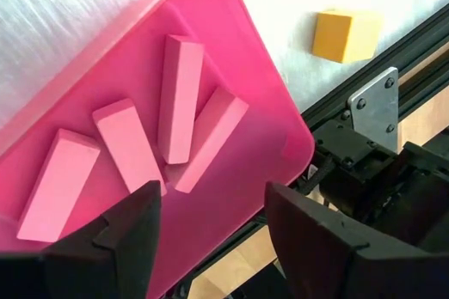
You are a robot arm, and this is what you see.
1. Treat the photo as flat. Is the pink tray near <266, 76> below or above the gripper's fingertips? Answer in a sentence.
In the photo, the pink tray near <266, 76> is above the gripper's fingertips.
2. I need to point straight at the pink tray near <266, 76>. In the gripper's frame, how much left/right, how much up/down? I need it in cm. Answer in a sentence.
Move 2.6 centimetres to the right and 3.9 centimetres up.
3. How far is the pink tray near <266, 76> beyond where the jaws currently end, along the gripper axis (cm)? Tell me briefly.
Close to 4.3 centimetres.
